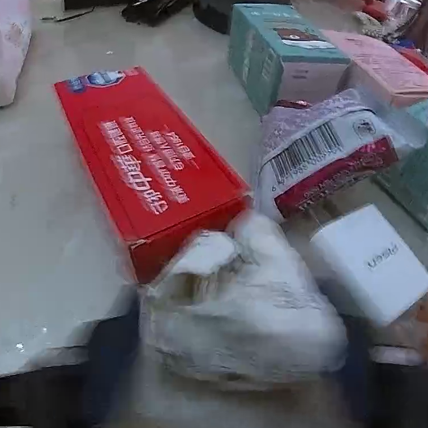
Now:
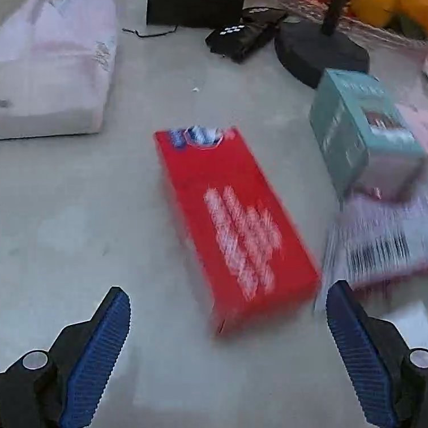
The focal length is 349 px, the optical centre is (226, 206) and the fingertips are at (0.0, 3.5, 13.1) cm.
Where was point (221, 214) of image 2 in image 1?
[119, 139]
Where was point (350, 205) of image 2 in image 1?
[269, 115]
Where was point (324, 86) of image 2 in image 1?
[235, 22]
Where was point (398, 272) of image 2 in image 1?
[332, 163]
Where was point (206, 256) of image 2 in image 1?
[103, 182]
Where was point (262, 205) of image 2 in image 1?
[168, 128]
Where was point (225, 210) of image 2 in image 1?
[124, 135]
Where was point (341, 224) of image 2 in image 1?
[264, 141]
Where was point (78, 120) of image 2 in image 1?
out of view
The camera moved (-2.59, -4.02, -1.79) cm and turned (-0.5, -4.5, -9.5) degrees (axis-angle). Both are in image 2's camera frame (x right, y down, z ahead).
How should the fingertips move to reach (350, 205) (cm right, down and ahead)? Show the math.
In image 1: (269, 115)
Lens distortion: small
With the camera's turn undone = (269, 115) rotated by (0.5, 4.5, 9.5) degrees = (312, 121)
Parallax in y = 121 − 205 = -84 px
Pixels from centre = 121 − 206 = -85 px
Depth = (focal length × move down − pixels from centre × move ahead) ÷ parallax = (349 × (-4.02) − (-85) × (-1.79)) ÷ (-84) = (-1402.98 − 152.15) ÷ (-84) = -1555.13 ÷ (-84) = 18.5 cm
Right of the camera ≈ 6.8 cm
Down from the camera ≈ -0.1 cm
From the fingertips = (right, down, depth) − fingertips = (6.8, -0.1, 18.5) − (0.0, 3.5, 13.1) = (6.8, -3.6, 5.4) cm
Is that point where the fingertips would close? no
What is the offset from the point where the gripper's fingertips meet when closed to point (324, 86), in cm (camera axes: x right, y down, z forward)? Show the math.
In image 1: (235, 22)
Lens distortion: too large to triangulate
Depth ≈ 23.4 cm
Right of the camera ≈ 7.0 cm
Down from the camera ≈ -8.6 cm
From the fingertips = (right, down, depth) − fingertips = (7.0, -8.6, 23.4) − (0.0, 3.5, 13.1) = (7.0, -12.1, 10.3) cm
Is that point where the fingertips would close? no
